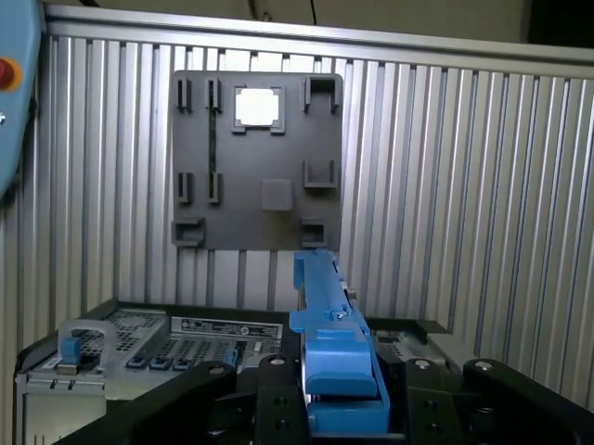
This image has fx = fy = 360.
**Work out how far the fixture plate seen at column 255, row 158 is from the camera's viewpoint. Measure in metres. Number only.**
0.447

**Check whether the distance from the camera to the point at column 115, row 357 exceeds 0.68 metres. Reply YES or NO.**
NO

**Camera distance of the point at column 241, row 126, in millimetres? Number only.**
435

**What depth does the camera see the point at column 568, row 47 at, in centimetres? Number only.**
45.6

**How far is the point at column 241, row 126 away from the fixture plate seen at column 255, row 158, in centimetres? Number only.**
4.1

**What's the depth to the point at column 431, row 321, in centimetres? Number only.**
45.9

